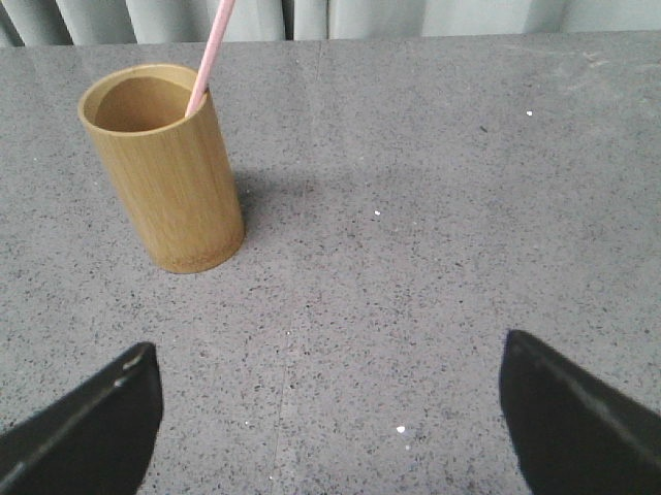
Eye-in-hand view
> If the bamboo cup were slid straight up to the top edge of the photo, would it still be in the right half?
no
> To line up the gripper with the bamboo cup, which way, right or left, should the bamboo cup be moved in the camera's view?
right
